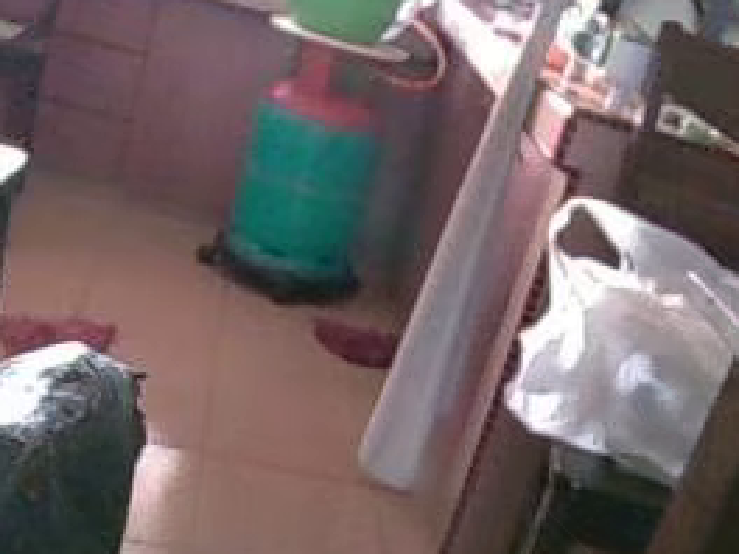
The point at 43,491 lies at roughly 3.0 in from the camera.
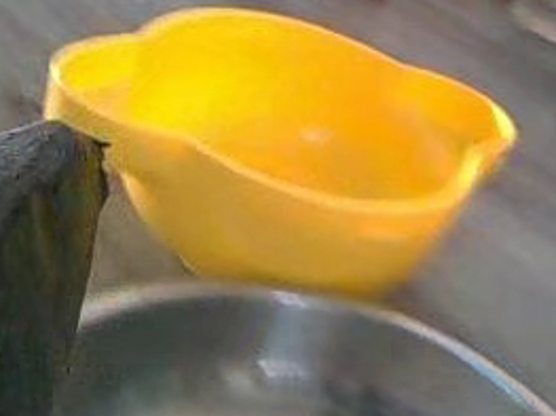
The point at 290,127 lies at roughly 11.3 in from the camera.
